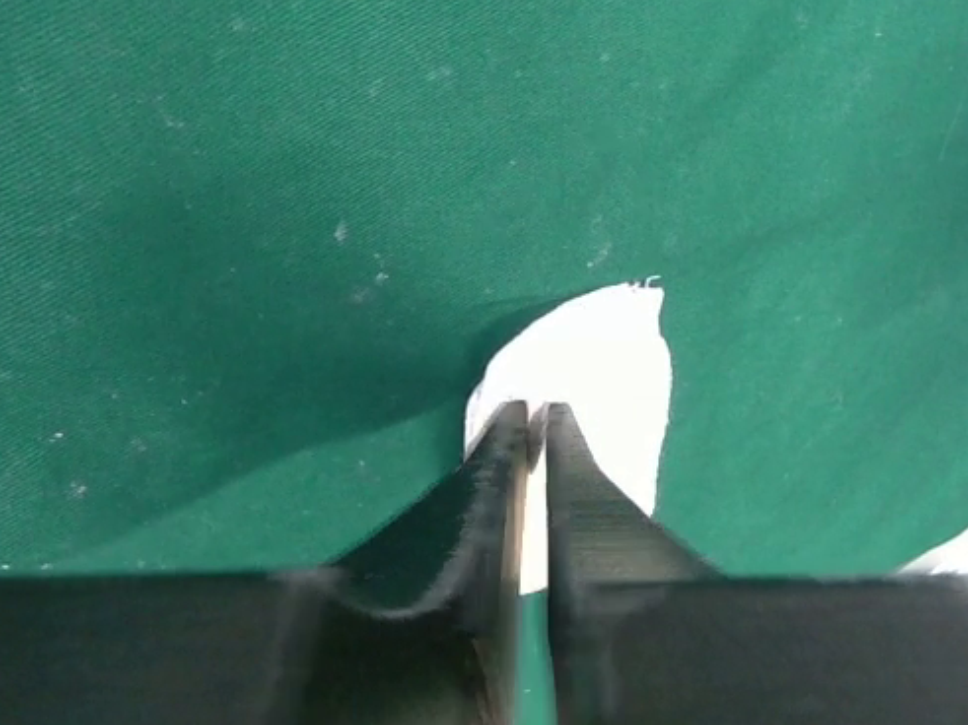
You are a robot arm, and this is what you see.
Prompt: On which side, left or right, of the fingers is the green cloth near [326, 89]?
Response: Easy: left.

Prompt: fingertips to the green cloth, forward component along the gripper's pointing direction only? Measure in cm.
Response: The green cloth is 2 cm ahead.

